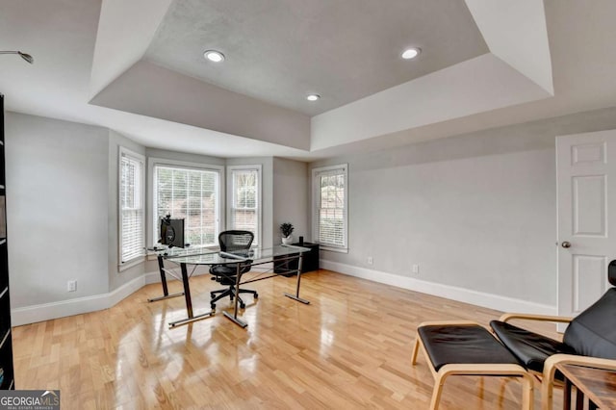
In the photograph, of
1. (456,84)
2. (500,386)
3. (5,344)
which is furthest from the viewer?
(456,84)

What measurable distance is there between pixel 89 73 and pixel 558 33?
11.1 feet

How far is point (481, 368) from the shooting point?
1.48 meters

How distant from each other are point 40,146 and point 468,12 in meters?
4.52

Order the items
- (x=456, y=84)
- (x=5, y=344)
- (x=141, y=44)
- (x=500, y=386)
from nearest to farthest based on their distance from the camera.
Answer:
(x=5, y=344)
(x=500, y=386)
(x=141, y=44)
(x=456, y=84)

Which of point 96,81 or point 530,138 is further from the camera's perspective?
point 530,138

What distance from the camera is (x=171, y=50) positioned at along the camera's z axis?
2.52 metres

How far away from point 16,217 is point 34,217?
0.13m

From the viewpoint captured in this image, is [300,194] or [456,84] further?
[300,194]

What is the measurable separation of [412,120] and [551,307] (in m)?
2.73

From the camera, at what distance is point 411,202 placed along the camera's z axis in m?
4.21

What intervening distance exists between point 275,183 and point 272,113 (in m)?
1.59

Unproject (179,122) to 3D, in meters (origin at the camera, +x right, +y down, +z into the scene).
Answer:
(-1.54, -0.99, 3.08)

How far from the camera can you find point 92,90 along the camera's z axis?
244cm

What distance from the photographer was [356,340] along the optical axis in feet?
8.50

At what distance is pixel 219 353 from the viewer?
7.65ft

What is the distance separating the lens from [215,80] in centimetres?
314

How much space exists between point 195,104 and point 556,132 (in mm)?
4294

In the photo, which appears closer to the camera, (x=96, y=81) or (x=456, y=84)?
(x=96, y=81)

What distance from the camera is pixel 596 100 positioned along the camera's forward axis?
253 cm

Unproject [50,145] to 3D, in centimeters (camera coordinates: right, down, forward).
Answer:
(-303, -70, 301)

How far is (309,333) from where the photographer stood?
8.93 feet

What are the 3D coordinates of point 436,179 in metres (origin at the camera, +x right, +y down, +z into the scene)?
(1.97, -0.39, 3.93)
